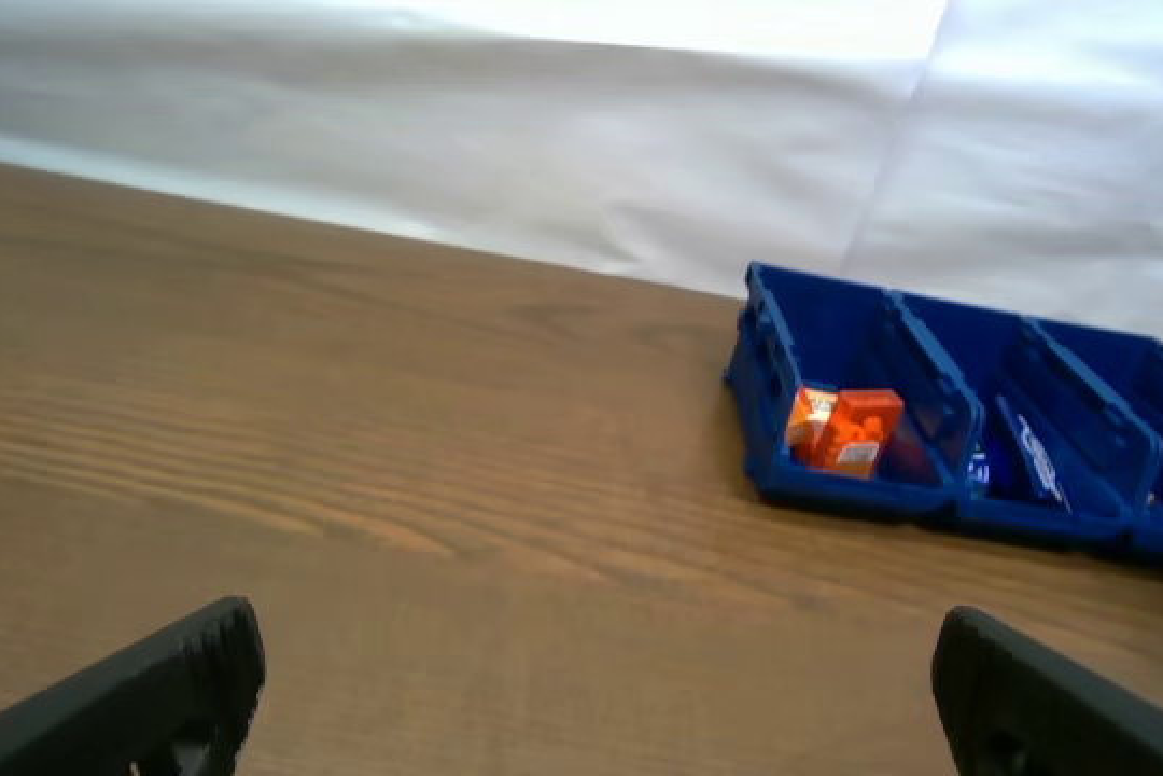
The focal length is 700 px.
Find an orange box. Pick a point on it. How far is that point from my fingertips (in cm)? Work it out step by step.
Where the fingertips would meet: at (585, 648), depth ≈ 9.6 cm
Orange box: at (860, 430), depth ≈ 37.9 cm
Ahead = object depth - fingertip depth = 37.9 - 9.6 = 28.3 cm
Right of the fingertips ≈ 15.0 cm
Down from the fingertips ≈ -1.4 cm
Distance = √(ahead² + right² + down²) = √(28.3² + 15.0² + (-1.4)²) = 32.1 cm
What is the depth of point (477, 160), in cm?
56.9
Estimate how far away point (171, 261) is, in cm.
50.6
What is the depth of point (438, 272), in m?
0.568
